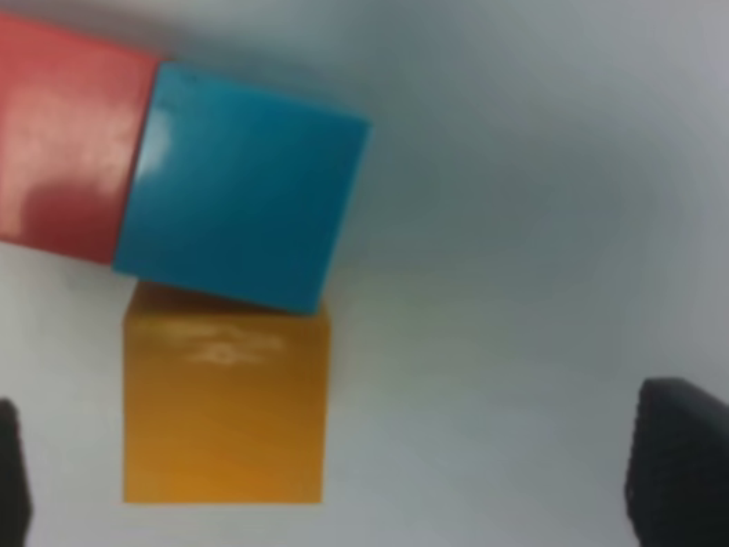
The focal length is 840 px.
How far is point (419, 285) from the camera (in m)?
0.213
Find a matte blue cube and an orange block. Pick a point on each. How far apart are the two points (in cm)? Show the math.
Matte blue cube: pixel (246, 170), depth ≈ 15.2 cm
Orange block: pixel (224, 375), depth ≈ 16.3 cm
Difference across the image ≈ 3.9 cm
Depth difference = 16.3 − 15.2 = 1.1 cm
Straight-line distance = √(difference across the image² + depth difference²) = √(3.9² + 1.1²) = 4.1 cm
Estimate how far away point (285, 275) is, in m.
0.156
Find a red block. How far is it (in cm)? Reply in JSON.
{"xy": [28, 112], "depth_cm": 14.9}
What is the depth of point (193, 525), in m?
0.223
